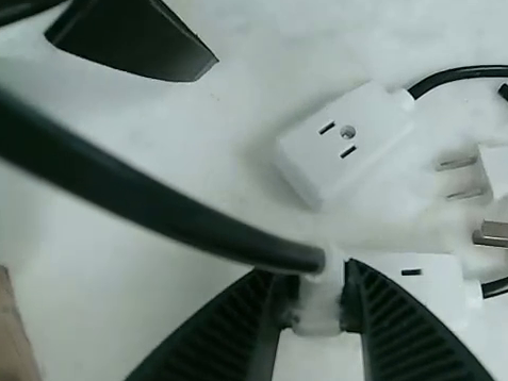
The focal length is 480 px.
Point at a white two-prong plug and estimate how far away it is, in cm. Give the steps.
Position in the image: (315, 315)
Opposite edges: (298, 293), (341, 295)
Size in pixels = sqrt((341 - 298)**2 + (295 - 293)**2) = 43 px
Real size ~ 1.1 cm
Depth = focal length * real size / size in pixels = 480 * 1.1 / 43 = 12.3 cm
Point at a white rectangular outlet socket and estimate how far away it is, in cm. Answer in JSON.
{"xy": [342, 144], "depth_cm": 17.3}
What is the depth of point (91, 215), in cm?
18.4
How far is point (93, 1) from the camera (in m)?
0.113
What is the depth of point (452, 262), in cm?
17.5
